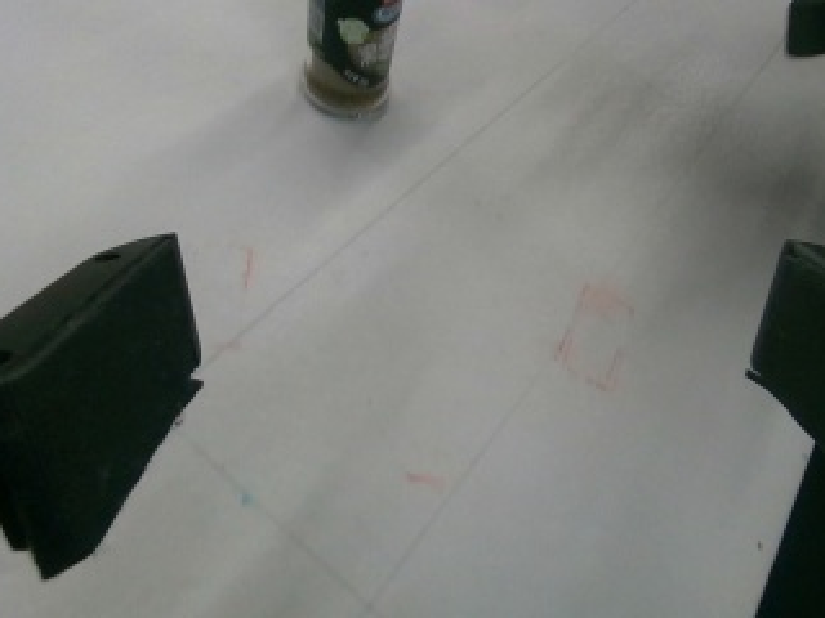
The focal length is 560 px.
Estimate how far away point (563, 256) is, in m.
0.247
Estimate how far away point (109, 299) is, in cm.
6.8
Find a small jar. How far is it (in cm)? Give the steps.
Location: (351, 24)
Edge pixels: (313, 53), (390, 61)
Apparent size = √((390 - 313)² + (61 - 53)²) = 77 px
Actual size ≈ 3.2 cm
Distance = focal length · actual size / apparent size = 560 · 3.2 / 77 = 23.3 cm
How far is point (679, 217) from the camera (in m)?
0.276
